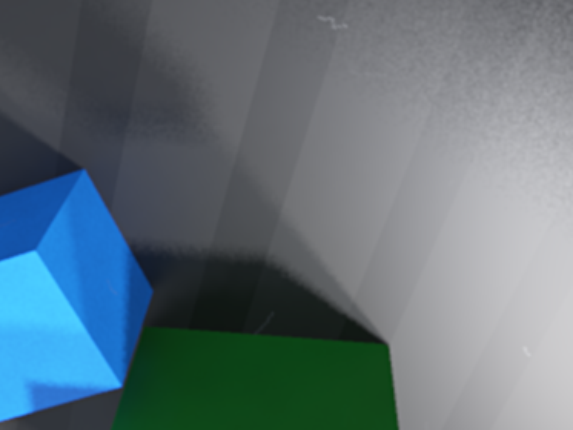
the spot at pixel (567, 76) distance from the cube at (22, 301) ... 0.108m
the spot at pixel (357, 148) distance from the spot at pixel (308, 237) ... 0.023m
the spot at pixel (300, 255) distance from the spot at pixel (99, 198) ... 0.043m
